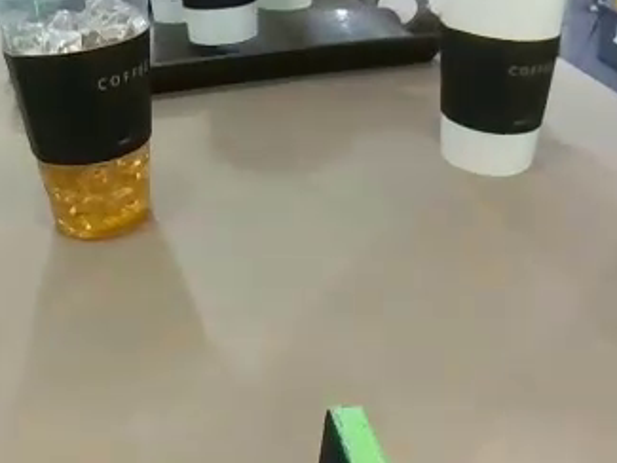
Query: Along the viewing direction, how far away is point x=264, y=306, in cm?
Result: 31.3
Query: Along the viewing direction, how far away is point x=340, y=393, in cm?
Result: 26.7
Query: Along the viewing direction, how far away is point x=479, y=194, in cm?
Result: 39.9
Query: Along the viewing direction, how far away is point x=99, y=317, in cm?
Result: 30.3
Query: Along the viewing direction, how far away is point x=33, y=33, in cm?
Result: 28.5
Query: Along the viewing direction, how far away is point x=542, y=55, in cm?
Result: 37.3
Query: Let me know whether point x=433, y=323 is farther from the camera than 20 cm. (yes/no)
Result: yes
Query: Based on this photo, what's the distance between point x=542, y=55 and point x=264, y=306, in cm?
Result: 21.4
